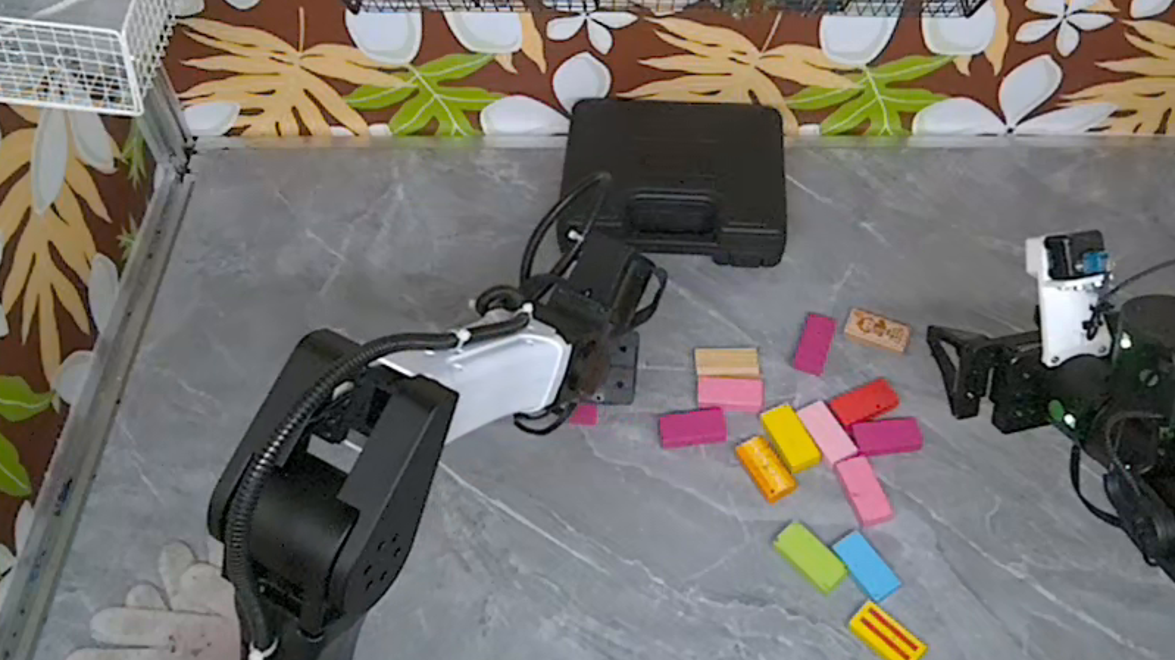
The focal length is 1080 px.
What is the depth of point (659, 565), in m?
0.922
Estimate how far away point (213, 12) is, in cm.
112.1
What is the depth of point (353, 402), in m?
0.598
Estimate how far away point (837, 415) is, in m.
0.993
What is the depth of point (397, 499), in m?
0.548
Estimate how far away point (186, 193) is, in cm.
120.9
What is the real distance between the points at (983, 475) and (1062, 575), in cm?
10.6
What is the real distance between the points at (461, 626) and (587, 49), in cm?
60.7
